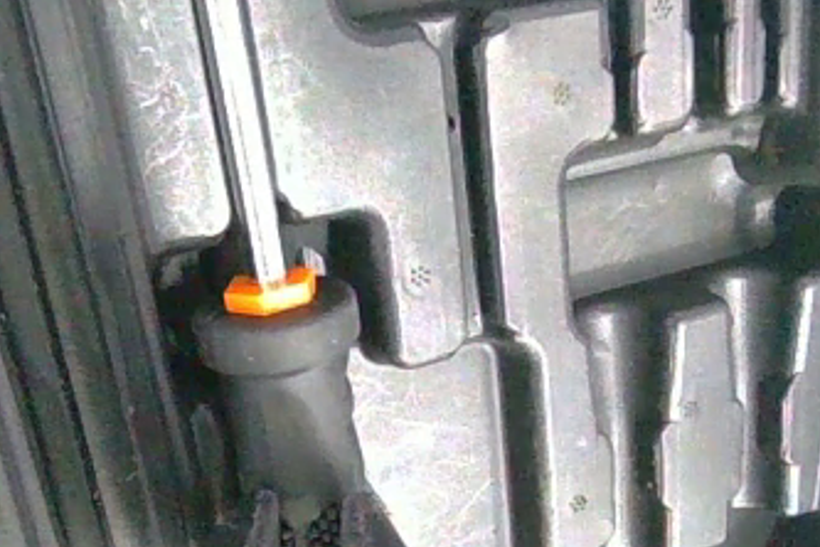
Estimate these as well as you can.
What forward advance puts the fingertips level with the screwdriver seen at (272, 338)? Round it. About 1cm, forward only.
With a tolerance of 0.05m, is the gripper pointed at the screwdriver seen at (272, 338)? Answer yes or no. yes
